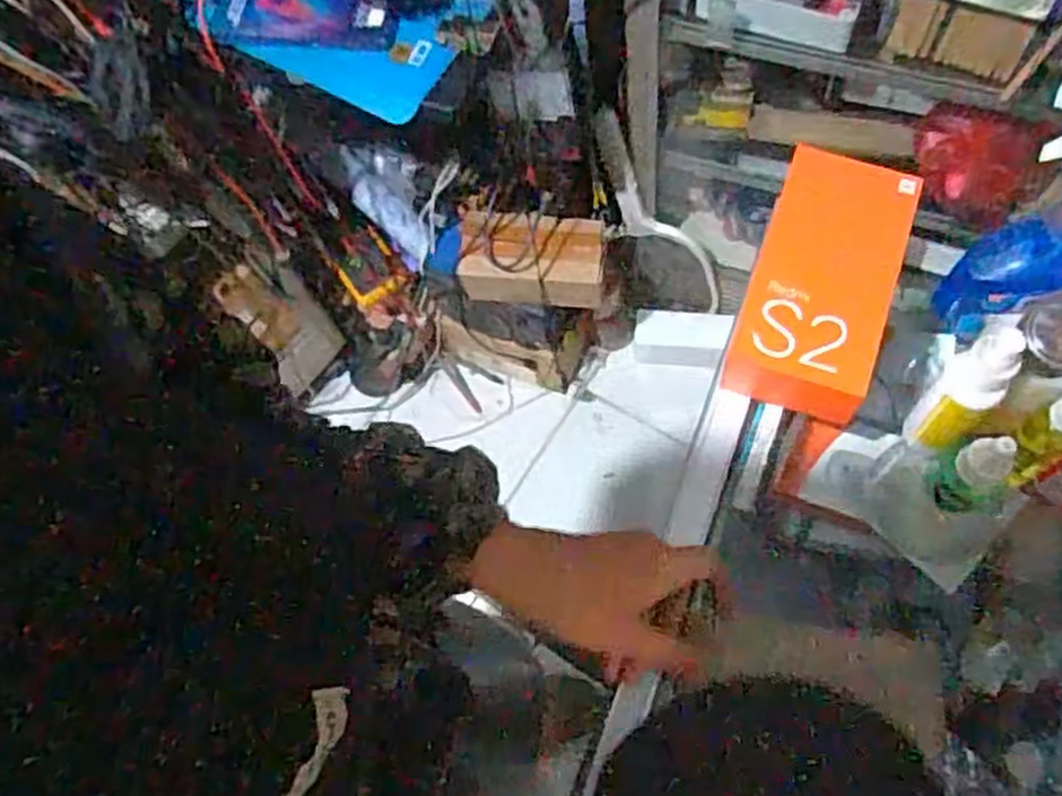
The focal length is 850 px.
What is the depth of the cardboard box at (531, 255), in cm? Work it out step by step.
Opposite edges: (459, 254), (605, 267)
Physical size ≈ 21.7 cm
Size in pixels = √((605 − 459)² + (267 − 254)²) = 147 px
Distance from the camera = focal length × physical size ÷ size in pixels = 850 × 21.7 ÷ 147 = 125.5 cm
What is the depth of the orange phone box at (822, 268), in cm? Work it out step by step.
Opposite edges: (859, 159), (784, 409)
Physical size ≈ 17.7 cm
Size in pixels = √((859 − 784)² + (409 − 159)²) = 261 px
Distance from the camera = focal length × physical size ÷ size in pixels = 850 × 17.7 ÷ 261 = 57.6 cm
